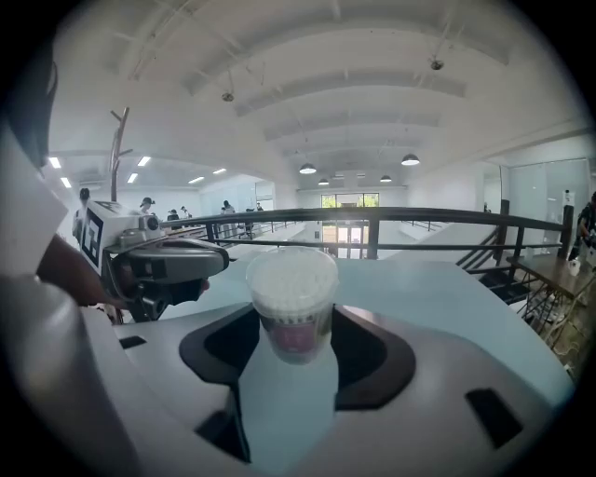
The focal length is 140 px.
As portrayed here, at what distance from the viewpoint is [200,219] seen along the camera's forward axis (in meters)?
1.235

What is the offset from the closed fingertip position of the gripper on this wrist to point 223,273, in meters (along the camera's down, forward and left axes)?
(0.129, 0.520, 0.355)

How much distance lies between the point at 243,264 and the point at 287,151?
5.881 metres

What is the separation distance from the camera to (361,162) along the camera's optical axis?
5.136 metres

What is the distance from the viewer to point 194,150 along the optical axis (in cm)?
257.6

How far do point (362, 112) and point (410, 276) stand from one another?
4.478 metres

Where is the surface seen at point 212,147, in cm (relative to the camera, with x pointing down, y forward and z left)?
(-230.5, 296.9, 222.4)

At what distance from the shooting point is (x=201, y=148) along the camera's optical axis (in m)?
2.714

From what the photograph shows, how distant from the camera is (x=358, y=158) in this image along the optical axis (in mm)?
5049

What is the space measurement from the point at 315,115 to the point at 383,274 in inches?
177.96

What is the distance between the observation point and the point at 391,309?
35.0 cm

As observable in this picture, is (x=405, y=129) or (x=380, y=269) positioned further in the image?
(x=405, y=129)

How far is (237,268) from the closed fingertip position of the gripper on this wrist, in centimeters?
65.8

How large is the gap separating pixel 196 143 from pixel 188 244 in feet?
12.967

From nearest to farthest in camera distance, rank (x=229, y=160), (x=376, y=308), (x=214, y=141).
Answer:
1. (x=376, y=308)
2. (x=214, y=141)
3. (x=229, y=160)

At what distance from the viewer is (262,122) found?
3509 millimetres

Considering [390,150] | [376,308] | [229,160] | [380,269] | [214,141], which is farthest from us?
[390,150]

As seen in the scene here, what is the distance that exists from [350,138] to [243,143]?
3.578 m

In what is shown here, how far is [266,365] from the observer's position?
0.222m

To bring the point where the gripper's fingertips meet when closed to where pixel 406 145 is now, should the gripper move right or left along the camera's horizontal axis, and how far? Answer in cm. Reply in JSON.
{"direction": "right", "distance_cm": 396.5}

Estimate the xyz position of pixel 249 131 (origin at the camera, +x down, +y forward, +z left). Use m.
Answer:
(-3.267, 3.674, 1.537)

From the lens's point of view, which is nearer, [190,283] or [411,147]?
[190,283]

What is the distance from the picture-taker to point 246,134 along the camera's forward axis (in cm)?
364.9

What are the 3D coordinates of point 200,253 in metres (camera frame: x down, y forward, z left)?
(0.017, 0.120, 0.095)

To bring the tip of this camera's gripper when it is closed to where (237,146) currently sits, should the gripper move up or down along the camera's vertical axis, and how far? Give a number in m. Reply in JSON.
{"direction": "up", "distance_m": 2.745}

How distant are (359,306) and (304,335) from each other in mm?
392

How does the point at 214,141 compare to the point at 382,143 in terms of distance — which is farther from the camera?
the point at 382,143
